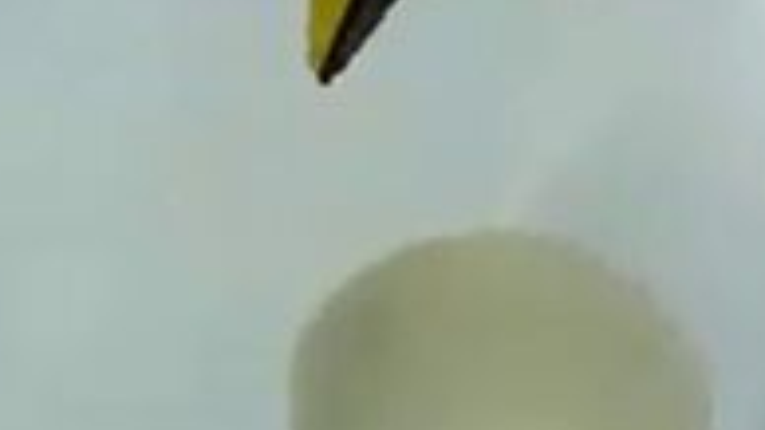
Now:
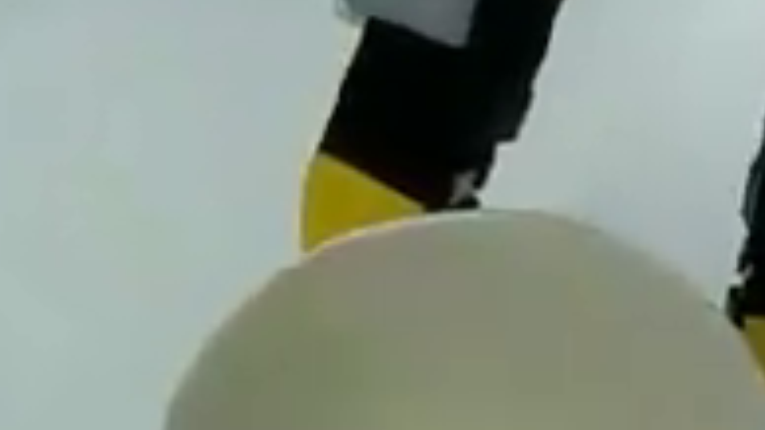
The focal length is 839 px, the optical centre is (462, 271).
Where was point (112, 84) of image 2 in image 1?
[159, 37]
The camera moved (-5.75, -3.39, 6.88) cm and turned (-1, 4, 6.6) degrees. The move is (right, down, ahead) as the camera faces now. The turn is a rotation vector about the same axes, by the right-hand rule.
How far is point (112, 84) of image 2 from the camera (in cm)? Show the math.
Same point in image 1: (159, 37)
Lens distortion: too large to triangulate
Estimated depth ≈ 41.0 cm
